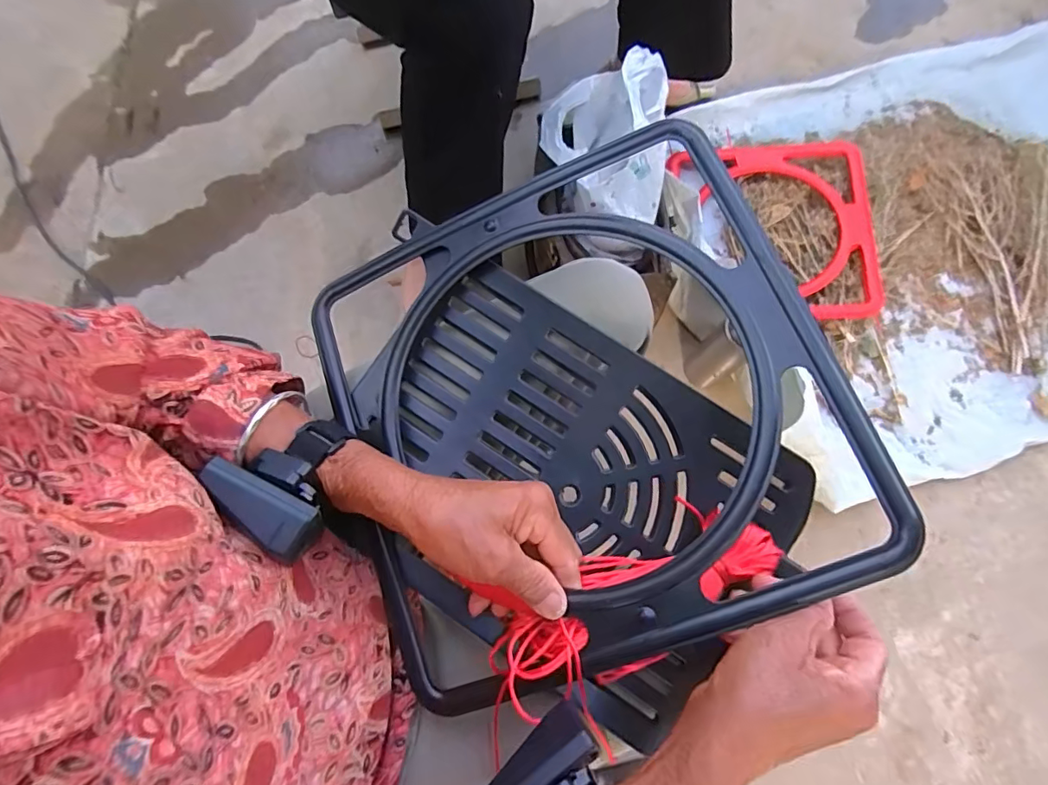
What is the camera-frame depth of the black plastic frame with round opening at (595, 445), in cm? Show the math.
Edges: (378, 581), (867, 414)
Physical size across the view ~ 35.4 cm
Size in pixels = sqrt((867 - 378)**2 + (581 - 414)**2) = 517 px
Focal length ~ 500 px
Depth = focal length * physical size / size in pixels = 500 * 35.4 / 517 = 34.2 cm
